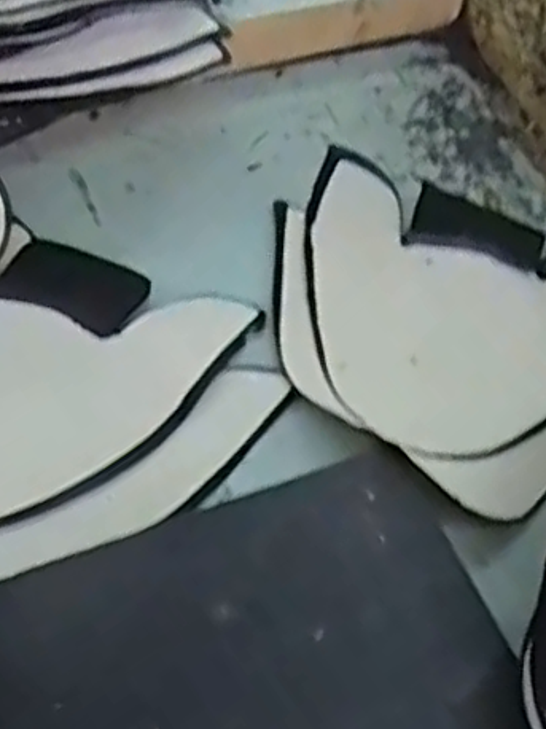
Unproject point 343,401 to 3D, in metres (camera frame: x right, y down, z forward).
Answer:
(0.038, 0.021, 0.523)

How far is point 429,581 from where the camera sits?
42.9cm

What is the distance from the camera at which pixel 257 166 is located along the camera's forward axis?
624mm

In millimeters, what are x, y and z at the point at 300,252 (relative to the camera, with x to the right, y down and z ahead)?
(16, -66, 577)

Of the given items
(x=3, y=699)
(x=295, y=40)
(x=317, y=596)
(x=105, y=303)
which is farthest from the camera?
(x=295, y=40)

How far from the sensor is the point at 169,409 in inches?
19.53

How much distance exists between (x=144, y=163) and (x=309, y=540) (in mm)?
291

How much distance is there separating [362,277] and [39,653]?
0.950 ft

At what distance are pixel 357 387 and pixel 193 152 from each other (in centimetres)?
20.2

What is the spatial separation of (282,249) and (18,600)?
0.889 ft

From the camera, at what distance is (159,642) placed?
40.0 centimetres

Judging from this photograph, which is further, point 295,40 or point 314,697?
point 295,40

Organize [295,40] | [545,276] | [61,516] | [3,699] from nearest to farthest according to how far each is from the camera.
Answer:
[3,699] → [61,516] → [545,276] → [295,40]

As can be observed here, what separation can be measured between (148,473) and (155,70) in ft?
0.82

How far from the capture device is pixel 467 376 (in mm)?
540

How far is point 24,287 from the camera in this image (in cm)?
53.4

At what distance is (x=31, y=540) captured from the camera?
450 mm

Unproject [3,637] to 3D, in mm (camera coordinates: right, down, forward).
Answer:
(-113, 114, 388)

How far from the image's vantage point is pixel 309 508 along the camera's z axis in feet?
1.45

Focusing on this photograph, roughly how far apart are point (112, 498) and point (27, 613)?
0.282 ft

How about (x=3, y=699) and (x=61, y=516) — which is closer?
(x=3, y=699)

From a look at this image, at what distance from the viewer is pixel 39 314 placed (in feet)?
1.69
